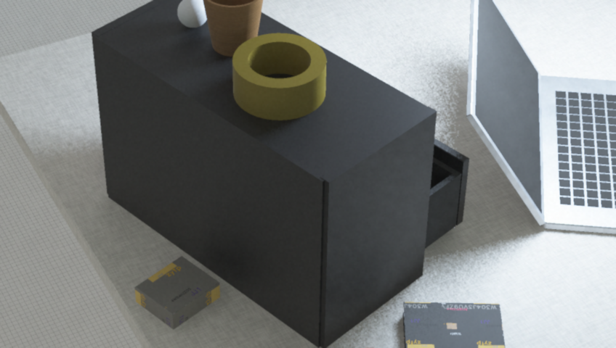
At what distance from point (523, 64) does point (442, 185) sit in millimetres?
366

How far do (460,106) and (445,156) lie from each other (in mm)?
296

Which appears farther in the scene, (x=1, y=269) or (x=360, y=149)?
(x=1, y=269)

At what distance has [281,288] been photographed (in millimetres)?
1869

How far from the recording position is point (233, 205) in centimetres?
185.8

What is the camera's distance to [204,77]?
1.843 metres

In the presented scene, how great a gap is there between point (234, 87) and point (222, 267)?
27.5 centimetres

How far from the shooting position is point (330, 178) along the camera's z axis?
169.8 cm

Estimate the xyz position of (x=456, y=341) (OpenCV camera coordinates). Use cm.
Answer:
(18.5, 20.8, 185.6)

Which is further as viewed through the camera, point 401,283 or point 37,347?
point 37,347

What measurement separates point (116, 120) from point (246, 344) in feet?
1.141

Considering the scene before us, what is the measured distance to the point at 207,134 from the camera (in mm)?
1824

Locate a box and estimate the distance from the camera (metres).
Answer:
(177, 292), 1.904 metres

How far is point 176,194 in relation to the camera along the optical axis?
6.384 ft

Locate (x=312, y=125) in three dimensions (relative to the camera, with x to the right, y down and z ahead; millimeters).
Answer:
(6, -57, 1773)

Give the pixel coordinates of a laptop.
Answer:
(542,127)

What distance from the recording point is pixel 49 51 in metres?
2.353

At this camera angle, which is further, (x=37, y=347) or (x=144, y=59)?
(x=37, y=347)

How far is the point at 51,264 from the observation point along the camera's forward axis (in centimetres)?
286.6
